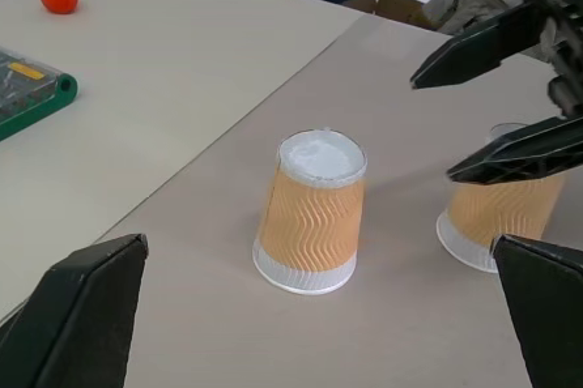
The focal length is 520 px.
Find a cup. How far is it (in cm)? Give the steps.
Position in the image: (307, 234)
Edge pixels: (295, 291), (336, 132)
Apparent span = sqrt((336 - 295)**2 + (291 - 132)**2) = 164 px
Physical span ~ 10.3 cm
Depth = focal length * physical span / apparent span = 520 * 10.3 / 164 = 32.7 cm
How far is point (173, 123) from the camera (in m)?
0.469
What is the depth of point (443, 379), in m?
0.286
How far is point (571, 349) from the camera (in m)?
0.075
